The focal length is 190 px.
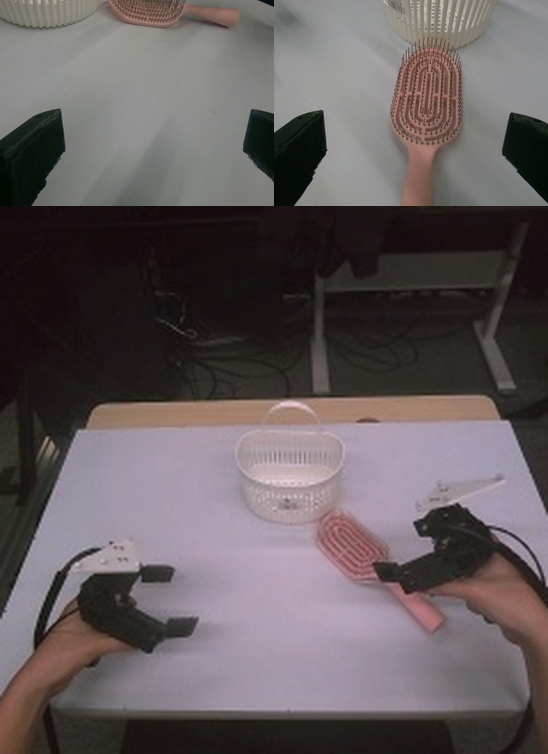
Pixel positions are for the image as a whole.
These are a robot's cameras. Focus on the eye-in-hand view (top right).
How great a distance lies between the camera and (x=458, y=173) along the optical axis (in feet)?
0.567

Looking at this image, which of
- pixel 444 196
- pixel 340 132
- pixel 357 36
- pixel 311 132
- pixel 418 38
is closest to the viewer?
pixel 311 132

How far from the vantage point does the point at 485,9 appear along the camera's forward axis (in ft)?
0.672

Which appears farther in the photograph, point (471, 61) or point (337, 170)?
point (471, 61)

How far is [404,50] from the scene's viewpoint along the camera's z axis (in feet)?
0.816

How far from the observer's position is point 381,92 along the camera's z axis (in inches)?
8.65

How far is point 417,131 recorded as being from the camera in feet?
0.570

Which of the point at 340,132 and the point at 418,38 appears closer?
the point at 340,132

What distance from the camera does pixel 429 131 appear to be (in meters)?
0.173

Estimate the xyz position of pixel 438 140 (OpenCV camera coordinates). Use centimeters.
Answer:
(2.4, 3.3, 16.9)

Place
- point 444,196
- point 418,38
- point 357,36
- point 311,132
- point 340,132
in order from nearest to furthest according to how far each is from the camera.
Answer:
point 311,132, point 444,196, point 340,132, point 418,38, point 357,36

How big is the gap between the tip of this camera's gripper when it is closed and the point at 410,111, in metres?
0.076

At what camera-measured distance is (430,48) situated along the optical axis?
222 mm

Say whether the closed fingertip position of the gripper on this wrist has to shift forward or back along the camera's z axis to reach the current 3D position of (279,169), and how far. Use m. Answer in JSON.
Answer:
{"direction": "back", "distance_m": 0.058}

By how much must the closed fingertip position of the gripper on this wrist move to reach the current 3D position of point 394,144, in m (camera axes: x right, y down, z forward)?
(-0.016, 0.036, 0.075)

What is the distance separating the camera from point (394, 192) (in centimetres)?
16.6

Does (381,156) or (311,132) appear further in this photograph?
(381,156)

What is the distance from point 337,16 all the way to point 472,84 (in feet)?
0.787

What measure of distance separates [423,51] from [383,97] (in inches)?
2.81

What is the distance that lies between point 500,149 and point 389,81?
0.455ft

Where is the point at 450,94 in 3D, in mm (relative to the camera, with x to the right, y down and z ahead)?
(41, -10, 201)

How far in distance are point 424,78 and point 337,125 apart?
11.0 cm

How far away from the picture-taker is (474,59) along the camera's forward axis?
0.236 metres

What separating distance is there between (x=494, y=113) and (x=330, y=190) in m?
0.179

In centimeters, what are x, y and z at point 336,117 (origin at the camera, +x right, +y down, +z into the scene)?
(-8.6, 1.7, 20.6)

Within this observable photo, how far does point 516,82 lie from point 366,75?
0.175 meters

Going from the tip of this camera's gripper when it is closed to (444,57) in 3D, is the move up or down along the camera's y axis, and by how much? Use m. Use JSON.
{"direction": "up", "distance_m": 0.059}
